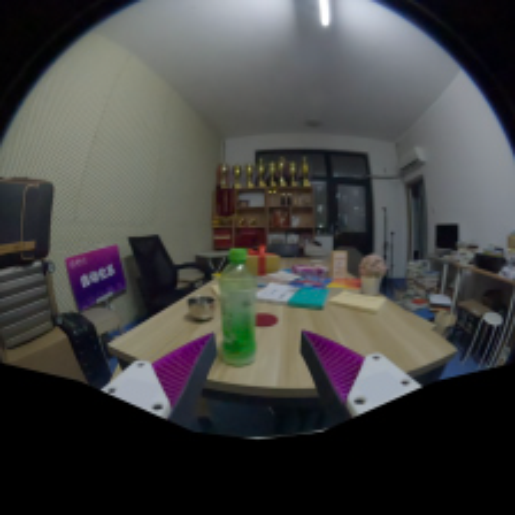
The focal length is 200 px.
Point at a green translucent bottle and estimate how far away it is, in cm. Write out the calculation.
Position in the image: (237, 313)
Edges: (221, 308), (253, 307)
Apparent size = sqrt((253 - 221)**2 + (308 - 307)**2) = 32 px
Physical size ~ 5.5 cm
Depth = focal length * physical size / apparent size = 200 * 5.5 / 32 = 34.4 cm
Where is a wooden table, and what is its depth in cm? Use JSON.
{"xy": [288, 364], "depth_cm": 34.2}
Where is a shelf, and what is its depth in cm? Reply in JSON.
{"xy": [272, 208], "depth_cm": 353.5}
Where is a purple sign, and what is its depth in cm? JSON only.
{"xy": [97, 277], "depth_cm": 120.4}
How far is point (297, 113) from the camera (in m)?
2.64
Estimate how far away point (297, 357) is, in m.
0.36
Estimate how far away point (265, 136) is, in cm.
350.4
